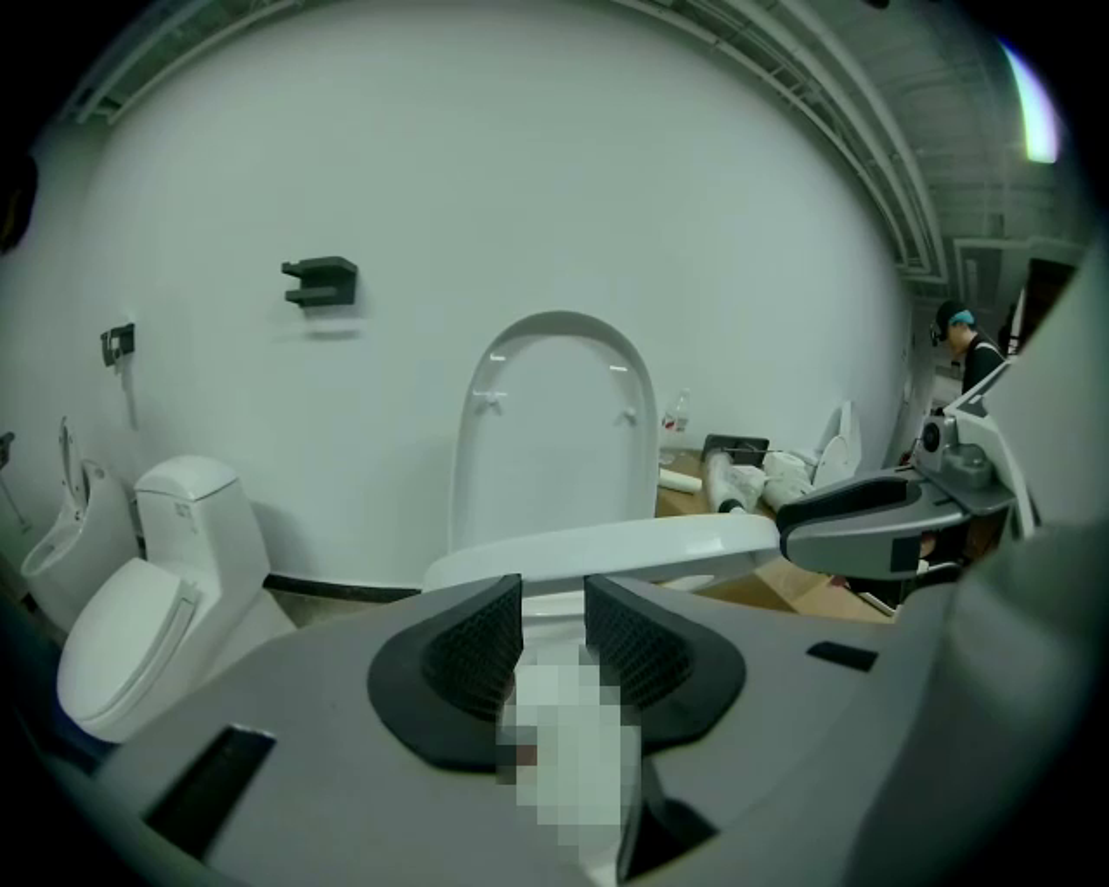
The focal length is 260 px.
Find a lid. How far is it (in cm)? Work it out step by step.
Pixel: (557, 447)
Opposite edges: (460, 431), (657, 431)
Apparent size = 657 - 460 = 197 px
Real size ≈ 35.9 cm
Depth = focal length * real size / apparent size = 260 * 35.9 / 197 = 47.4 cm
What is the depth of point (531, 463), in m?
0.474
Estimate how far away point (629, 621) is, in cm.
7.9
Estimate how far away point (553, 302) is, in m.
0.615
